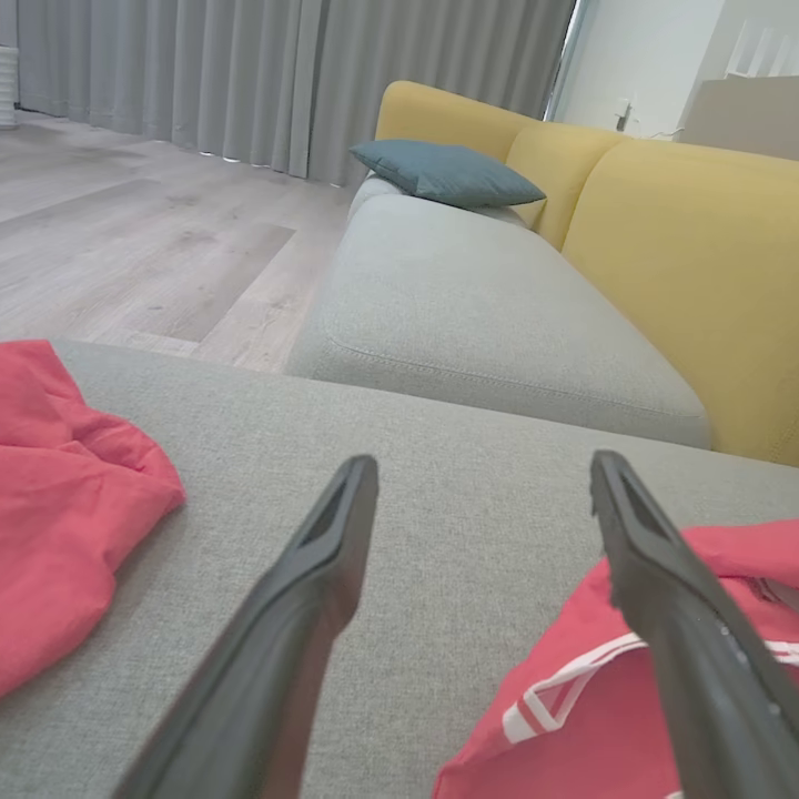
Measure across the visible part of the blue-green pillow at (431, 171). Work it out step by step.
Real size ≈ 56.6 cm
Edge pixels: (362, 162), (537, 187)
Size in pixels = √((537 - 362)² + (187 - 162)²) = 177 px
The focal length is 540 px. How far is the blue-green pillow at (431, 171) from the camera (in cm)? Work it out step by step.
Depth = focal length · real size / size in pixels = 540 · 56.6 / 177 = 172.7 cm
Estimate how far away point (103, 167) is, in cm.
233.2
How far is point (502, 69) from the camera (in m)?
3.257
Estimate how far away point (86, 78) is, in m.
3.000
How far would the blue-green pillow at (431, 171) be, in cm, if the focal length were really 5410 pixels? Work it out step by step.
Depth = focal length · real size / size in pixels = 5410 · 56.6 / 177 = 1730.0 cm
